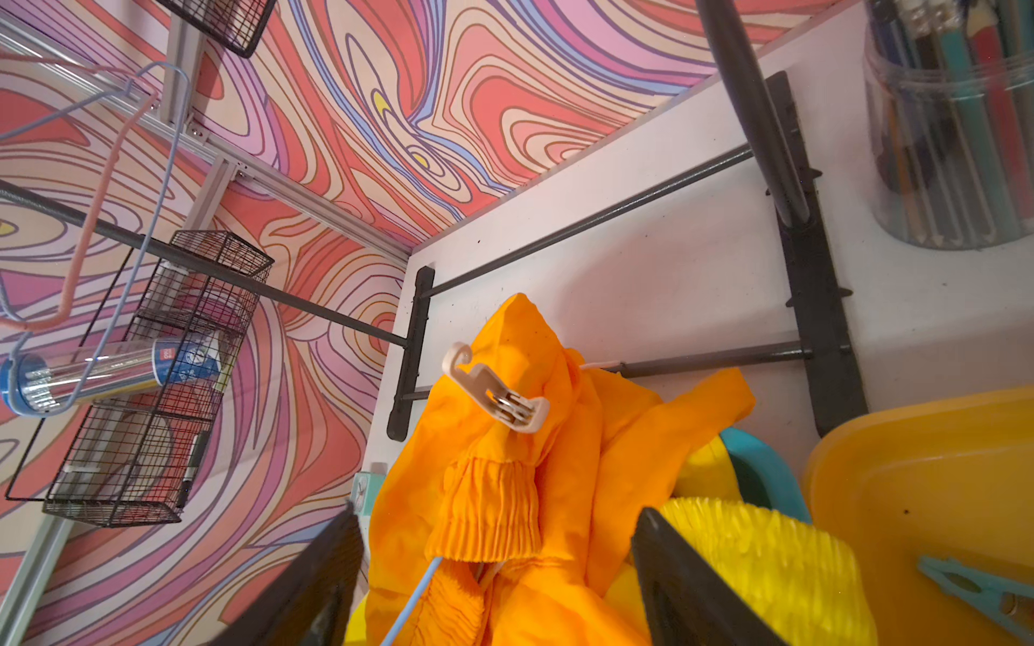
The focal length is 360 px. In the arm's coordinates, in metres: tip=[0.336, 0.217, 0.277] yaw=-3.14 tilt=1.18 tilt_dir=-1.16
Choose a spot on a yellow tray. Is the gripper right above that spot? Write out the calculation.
Yellow tray: pixel (921, 476)
Going straight down, the gripper lands at: (754, 551)
Error right in the picture ≈ 0.099 m
Error up in the picture ≈ 0.035 m
Picture right, in the arm's axes = (cos(yaw), sin(yaw)) = (cos(-3.14), sin(-3.14)) = (-1.000, -0.002)
Picture up, in the arm's axes = (-sin(yaw), cos(yaw)) = (0.002, -1.000)
Move = error right × picture right + error up × picture up = 0.099 × (-1.000, -0.002) + 0.035 × (0.002, -1.000) = (-0.099, -0.035) m
Target = tip + move = (0.336, 0.217) + (-0.099, -0.035) = (0.237, 0.182) m
Distance to move = √((-0.099)² + (-0.035)²) = 0.105 m
Lined up (within 0.02 m)? 0.105 ≥ 0.02, so no
